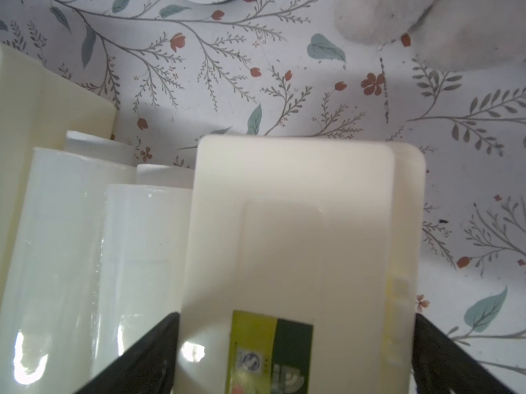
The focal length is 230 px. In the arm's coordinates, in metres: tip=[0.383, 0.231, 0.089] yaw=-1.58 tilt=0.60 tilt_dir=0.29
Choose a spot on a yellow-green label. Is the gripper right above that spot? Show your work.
Yellow-green label: pixel (269, 356)
Going straight down, the gripper lands at: (296, 327)
Gap right in the image: about -0.007 m
Gap up in the image: about -0.004 m
Image right, in the arm's axes = (cos(yaw), sin(yaw)) = (cos(-1.58), sin(-1.58)) = (-0.009, -1.000)
Image up, in the arm's axes = (-sin(yaw), cos(yaw)) = (1.000, -0.009)
Move = gap right * image right + gap up * image up = -0.007 * (-0.009, -1.000) + (-0.004) * (1.000, -0.009) = (-0.004, 0.007) m
Target = tip + move = (0.383, 0.231) + (-0.004, 0.007) = (0.379, 0.238) m
Length of the move = sqrt((-0.004)^2 + 0.007^2) = 0.008 m
Lined up (within 0.02 m)? 0.008 < 0.02, so yes
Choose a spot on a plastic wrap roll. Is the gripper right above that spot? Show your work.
Plastic wrap roll: pixel (39, 368)
Going straight down, the gripper lands at: (296, 327)
Gap right in the image: about -0.174 m
Gap up in the image: about -0.049 m
Image right, in the arm's axes = (cos(yaw), sin(yaw)) = (cos(-1.58), sin(-1.58)) = (-0.009, -1.000)
Image up, in the arm's axes = (-sin(yaw), cos(yaw)) = (1.000, -0.009)
Move = gap right * image right + gap up * image up = -0.174 * (-0.009, -1.000) + (-0.049) * (1.000, -0.009) = (-0.047, 0.174) m
Target = tip + move = (0.383, 0.231) + (-0.047, 0.174) = (0.336, 0.405) m
Length of the move = sqrt((-0.047)^2 + 0.174^2) = 0.180 m
Lined up (within 0.02 m)? 0.180 >= 0.02, so no
